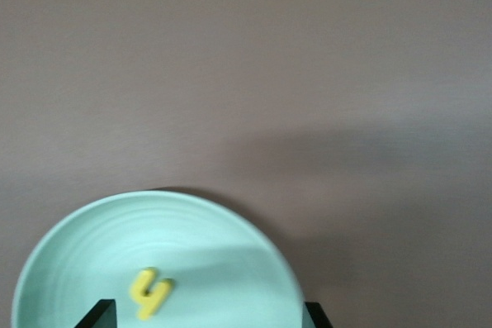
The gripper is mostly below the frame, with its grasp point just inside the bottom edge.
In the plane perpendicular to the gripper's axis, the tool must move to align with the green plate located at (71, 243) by 10.0 cm to the left and 2.5 cm up.
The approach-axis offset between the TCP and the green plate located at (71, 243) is 5.8 cm.
